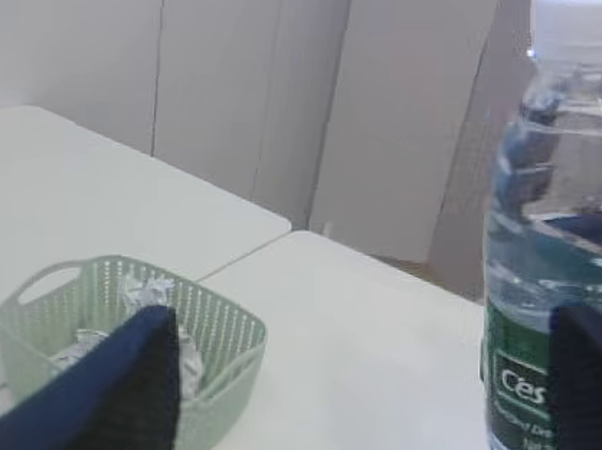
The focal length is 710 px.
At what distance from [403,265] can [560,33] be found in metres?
2.14

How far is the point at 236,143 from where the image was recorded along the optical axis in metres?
1.85

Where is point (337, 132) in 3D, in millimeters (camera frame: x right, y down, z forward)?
(112, -283, 2159)

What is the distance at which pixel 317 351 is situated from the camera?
77.2 centimetres

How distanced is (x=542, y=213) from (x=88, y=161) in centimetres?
100.0

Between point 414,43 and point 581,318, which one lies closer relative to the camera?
point 581,318

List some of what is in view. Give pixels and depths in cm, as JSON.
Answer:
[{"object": "green basket", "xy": [223, 350], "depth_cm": 67.6}, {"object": "bottle", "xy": [589, 207], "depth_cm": 19.1}]

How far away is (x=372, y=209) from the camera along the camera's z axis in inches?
88.25

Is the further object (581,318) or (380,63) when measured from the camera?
(380,63)

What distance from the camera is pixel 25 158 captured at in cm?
109.5

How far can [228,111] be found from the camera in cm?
177.0

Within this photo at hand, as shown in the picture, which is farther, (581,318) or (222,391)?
(222,391)

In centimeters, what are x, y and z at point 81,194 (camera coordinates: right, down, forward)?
(-30.5, -4.4, 101.7)

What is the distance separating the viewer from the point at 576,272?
0.652 ft

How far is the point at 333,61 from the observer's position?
2077mm

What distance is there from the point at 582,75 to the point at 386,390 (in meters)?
0.59

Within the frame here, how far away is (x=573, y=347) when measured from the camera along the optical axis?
105mm

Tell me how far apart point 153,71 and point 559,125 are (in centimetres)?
141.5
